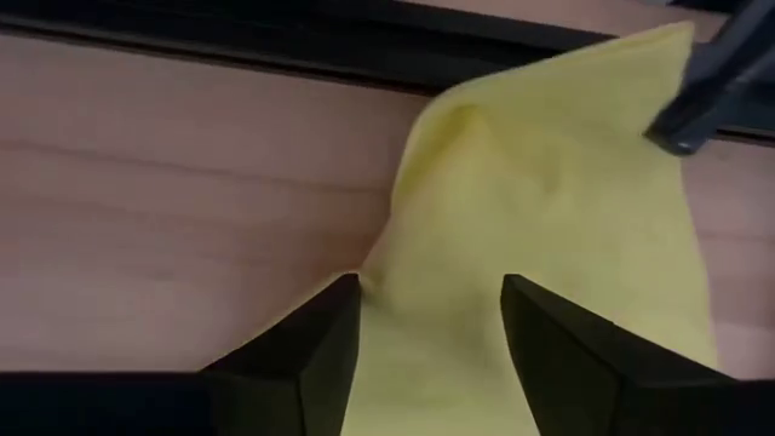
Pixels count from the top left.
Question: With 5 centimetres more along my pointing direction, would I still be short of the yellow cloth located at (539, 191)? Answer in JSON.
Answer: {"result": false}

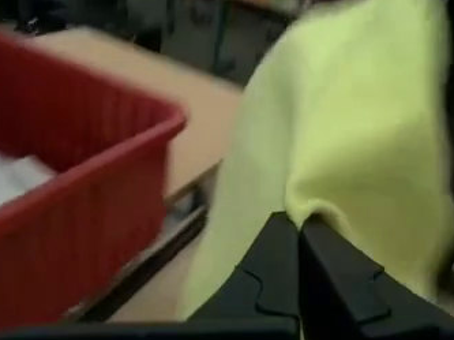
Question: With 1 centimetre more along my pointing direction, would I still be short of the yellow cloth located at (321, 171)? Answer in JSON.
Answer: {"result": true}

